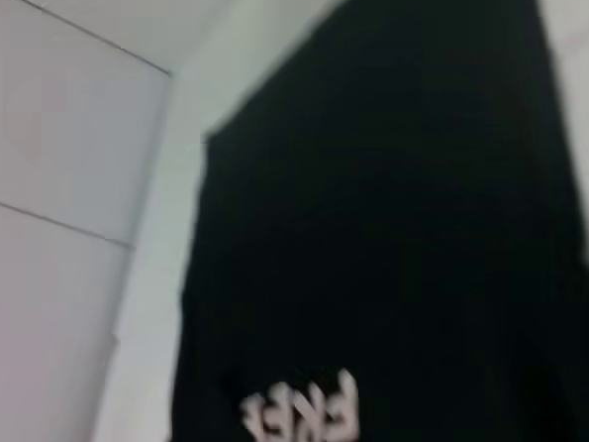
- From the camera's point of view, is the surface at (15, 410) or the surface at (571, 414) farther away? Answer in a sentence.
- It would be the surface at (15, 410).
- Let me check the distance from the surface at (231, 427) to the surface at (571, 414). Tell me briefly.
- Looks like 33.0 cm.
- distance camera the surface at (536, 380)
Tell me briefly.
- 31.3 cm, roughly.
